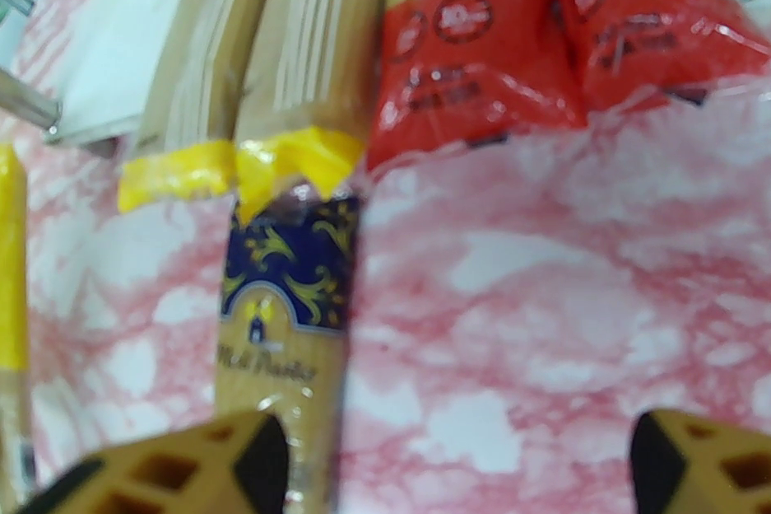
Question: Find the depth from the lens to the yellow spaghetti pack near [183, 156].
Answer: Around 22.5 cm

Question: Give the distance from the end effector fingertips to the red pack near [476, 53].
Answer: Around 12.6 cm

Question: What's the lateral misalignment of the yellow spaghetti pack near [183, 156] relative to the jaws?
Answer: Left 12.6 cm

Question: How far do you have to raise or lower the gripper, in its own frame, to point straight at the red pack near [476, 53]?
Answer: Up 3.9 cm

